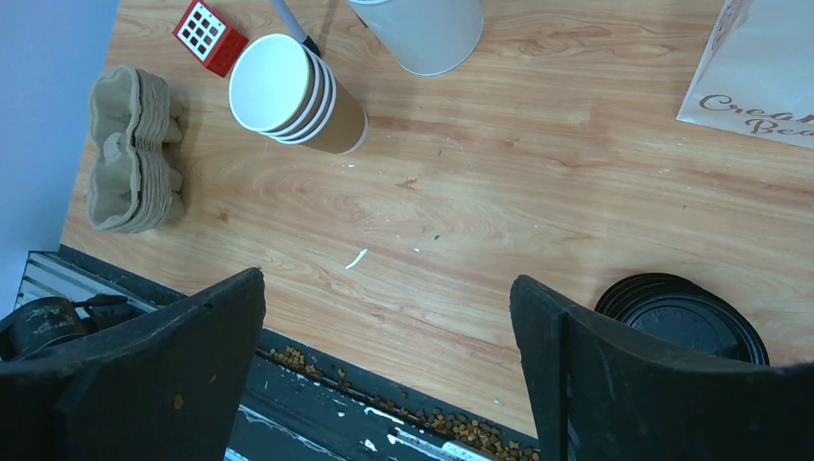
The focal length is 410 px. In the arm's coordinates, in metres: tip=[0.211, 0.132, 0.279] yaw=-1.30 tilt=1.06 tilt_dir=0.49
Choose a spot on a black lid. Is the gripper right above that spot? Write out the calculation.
Black lid: pixel (657, 303)
Where the gripper would land: (504, 282)
Error right in the image ≈ 0.113 m
Error up in the image ≈ -0.016 m
Image right, in the arm's axes = (cos(yaw), sin(yaw)) = (cos(-1.30), sin(-1.30)) = (0.267, -0.964)
Image up, in the arm's axes = (-sin(yaw), cos(yaw)) = (0.964, 0.267)
Move = error right · image right + error up · image up = 0.113 · (0.267, -0.964) + (-0.016) · (0.964, 0.267) = (0.015, -0.113) m
Goal = tip + move = (0.211, 0.132) + (0.015, -0.113) = (0.226, 0.019) m
Distance to move = √(0.015² + (-0.113)²) = 0.114 m
Lined up (within 0.02 m)? 0.114 ≥ 0.02, so no
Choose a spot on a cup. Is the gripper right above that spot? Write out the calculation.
Cup: pixel (273, 74)
Where the gripper would land: (504, 282)
Error right in the image ≈ -0.170 m
Error up in the image ≈ 0.181 m
Image right, in the arm's axes = (cos(yaw), sin(yaw)) = (cos(-1.30), sin(-1.30)) = (0.267, -0.964)
Image up, in the arm's axes = (-sin(yaw), cos(yaw)) = (0.964, 0.267)
Move = error right · image right + error up · image up = -0.170 · (0.267, -0.964) + 0.181 · (0.964, 0.267) = (0.129, 0.212) m
Goal = tip + move = (0.211, 0.132) + (0.129, 0.212) = (0.340, 0.344) m
Distance to move = √(0.129² + 0.212²) = 0.248 m
Lined up (within 0.02 m)? 0.248 ≥ 0.02, so no
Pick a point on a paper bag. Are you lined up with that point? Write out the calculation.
Paper bag: pixel (750, 95)
Where the gripper would land: (504, 282)
Error right in the image ≈ 0.179 m
Error up in the image ≈ 0.121 m
Image right, in the arm's axes = (cos(yaw), sin(yaw)) = (cos(-1.30), sin(-1.30)) = (0.267, -0.964)
Image up, in the arm's axes = (-sin(yaw), cos(yaw)) = (0.964, 0.267)
Move = error right · image right + error up · image up = 0.179 · (0.267, -0.964) + 0.121 · (0.964, 0.267) = (0.164, -0.140) m
Goal = tip + move = (0.211, 0.132) + (0.164, -0.140) = (0.375, -0.008) m
Distance to move = √(0.164² + (-0.140)²) = 0.216 m
Lined up (within 0.02 m)? 0.216 ≥ 0.02, so no
